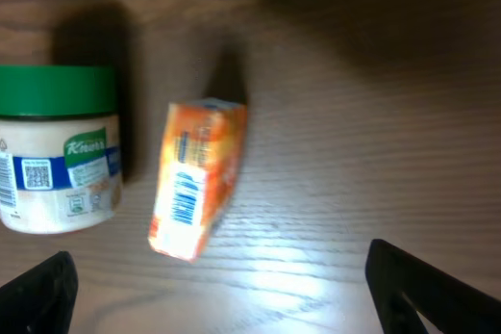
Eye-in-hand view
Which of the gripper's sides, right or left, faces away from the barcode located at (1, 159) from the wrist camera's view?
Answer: right
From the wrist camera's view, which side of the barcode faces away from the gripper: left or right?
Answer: left
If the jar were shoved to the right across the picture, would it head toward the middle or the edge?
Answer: the middle
